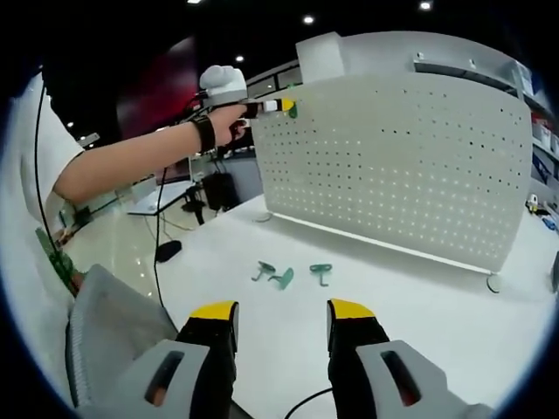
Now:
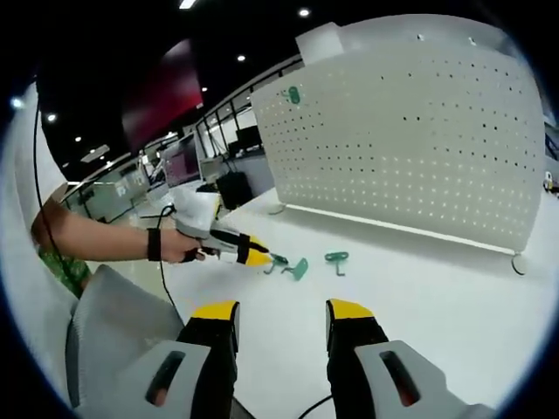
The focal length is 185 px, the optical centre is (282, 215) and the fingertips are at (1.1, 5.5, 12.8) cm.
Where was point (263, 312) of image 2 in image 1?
[252, 317]
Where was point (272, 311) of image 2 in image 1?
[261, 316]
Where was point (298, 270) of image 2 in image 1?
[284, 278]
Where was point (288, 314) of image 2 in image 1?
[276, 320]
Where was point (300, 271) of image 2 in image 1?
[286, 279]
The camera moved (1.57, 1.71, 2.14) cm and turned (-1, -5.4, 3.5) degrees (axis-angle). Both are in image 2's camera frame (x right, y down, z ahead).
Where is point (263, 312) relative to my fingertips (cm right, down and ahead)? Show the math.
In image 1: (252, 317)
Lens distortion: too large to triangulate
Estimated depth: about 26.2 cm
Right of the camera: about -3.1 cm
Down from the camera: about 15.3 cm
Offset = (right, down, depth) - fingertips = (-3.1, 15.3, 26.2) - (1.1, 5.5, 12.8) = (-4.2, 9.8, 13.4) cm
If I closed now, would that point be between the fingertips? no
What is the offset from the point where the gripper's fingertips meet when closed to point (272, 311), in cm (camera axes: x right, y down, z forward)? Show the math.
In image 1: (261, 316)
Lens distortion: too large to triangulate
Estimated depth: about 26.1 cm
Right of the camera: about -1.5 cm
Down from the camera: about 14.9 cm
Offset = (right, down, depth) - fingertips = (-1.5, 14.9, 26.1) - (1.1, 5.5, 12.8) = (-2.6, 9.4, 13.3) cm
If I closed now, would that point be between the fingertips? no
